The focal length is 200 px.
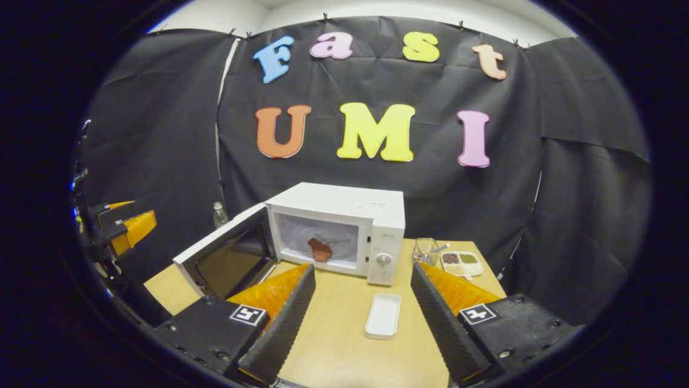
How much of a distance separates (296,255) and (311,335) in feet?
1.075

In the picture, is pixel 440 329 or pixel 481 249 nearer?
pixel 440 329

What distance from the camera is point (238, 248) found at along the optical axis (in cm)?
45.3

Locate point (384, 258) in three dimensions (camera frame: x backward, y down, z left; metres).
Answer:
(-0.486, 0.196, -0.106)

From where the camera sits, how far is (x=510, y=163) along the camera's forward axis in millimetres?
700

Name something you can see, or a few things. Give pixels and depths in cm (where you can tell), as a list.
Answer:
- food [320,249]: 66.3 cm
- microwave [341,222]: 52.0 cm
- table [341,343]
- glass [426,250]
- compartment tray [461,263]: 60.6 cm
- empty white dish [383,315]: 40.2 cm

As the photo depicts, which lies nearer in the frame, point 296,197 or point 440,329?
point 440,329

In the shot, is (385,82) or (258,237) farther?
(385,82)

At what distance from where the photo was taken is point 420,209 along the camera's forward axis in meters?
0.892

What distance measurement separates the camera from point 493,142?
0.706 meters

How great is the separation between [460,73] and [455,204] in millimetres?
764

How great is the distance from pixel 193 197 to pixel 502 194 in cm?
154.7

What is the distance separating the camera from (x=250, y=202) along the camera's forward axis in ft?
3.608

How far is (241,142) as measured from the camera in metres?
0.989

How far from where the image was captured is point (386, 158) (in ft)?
2.902

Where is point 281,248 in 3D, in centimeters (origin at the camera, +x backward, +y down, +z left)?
(-61.9, 21.2, 21.9)

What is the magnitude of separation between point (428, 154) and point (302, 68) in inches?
32.66

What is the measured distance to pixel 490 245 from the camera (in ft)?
2.751
